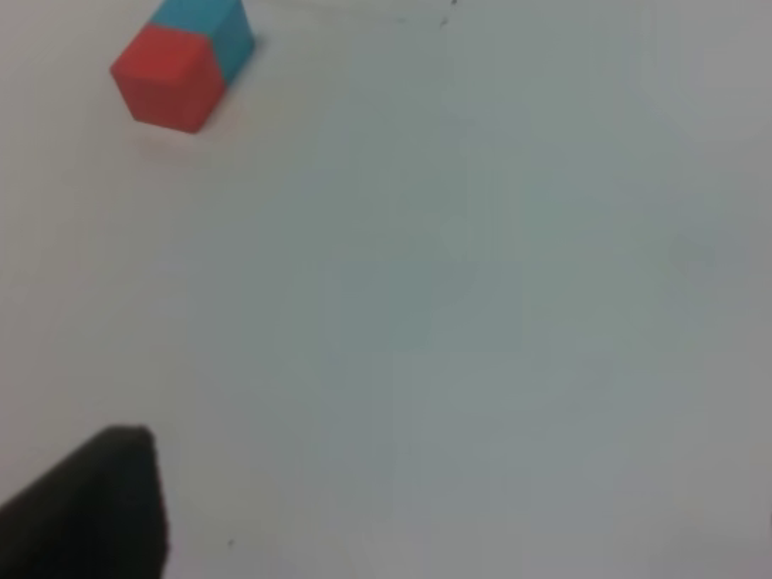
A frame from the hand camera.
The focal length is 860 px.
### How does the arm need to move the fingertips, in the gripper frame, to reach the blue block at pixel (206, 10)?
12.3 cm to the left / 0.1 cm up / 42.6 cm forward

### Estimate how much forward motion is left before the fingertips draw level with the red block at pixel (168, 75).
~37.7 cm

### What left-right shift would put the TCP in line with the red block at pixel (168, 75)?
13.6 cm to the left

